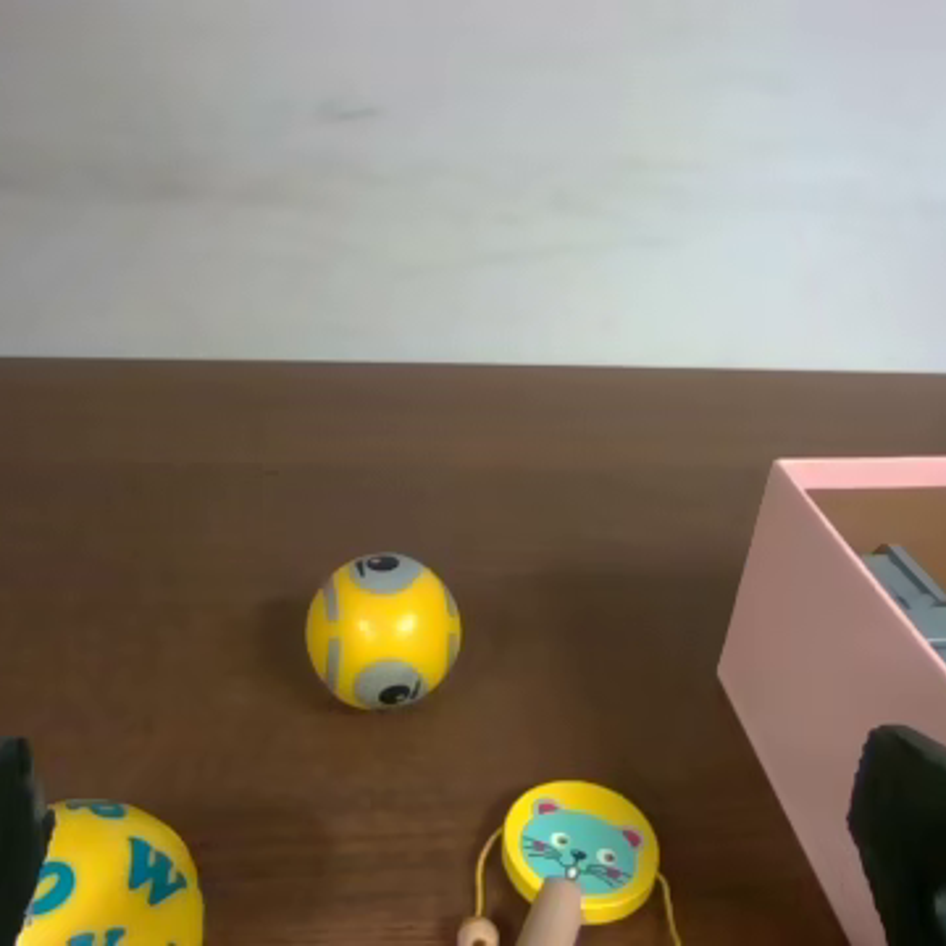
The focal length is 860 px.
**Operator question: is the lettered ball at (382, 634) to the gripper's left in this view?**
yes

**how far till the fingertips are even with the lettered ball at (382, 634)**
0.178 m forward.

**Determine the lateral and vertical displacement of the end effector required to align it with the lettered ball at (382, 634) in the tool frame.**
0.026 m left; 0.113 m down.

